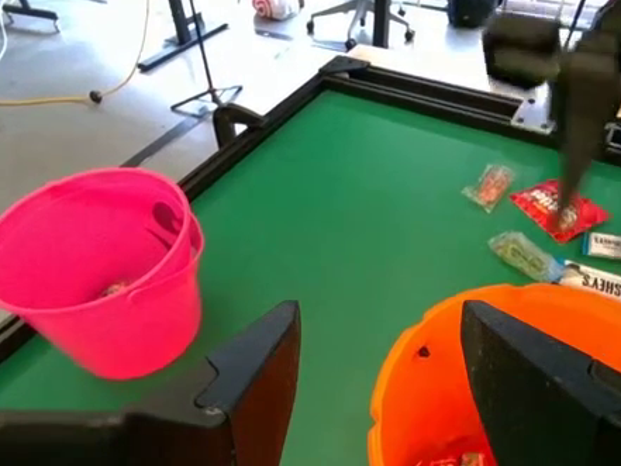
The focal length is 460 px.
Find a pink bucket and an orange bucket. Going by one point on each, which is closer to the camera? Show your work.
Pink bucket: at (90, 251), depth ≈ 38.8 cm
Orange bucket: at (423, 401), depth ≈ 26.7 cm
Depths: 26.7 < 38.8
Closer: orange bucket
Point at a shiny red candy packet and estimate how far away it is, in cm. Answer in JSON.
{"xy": [535, 200], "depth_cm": 49.4}
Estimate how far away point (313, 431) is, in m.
0.331
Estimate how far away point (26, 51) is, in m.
2.851
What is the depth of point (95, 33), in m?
3.001
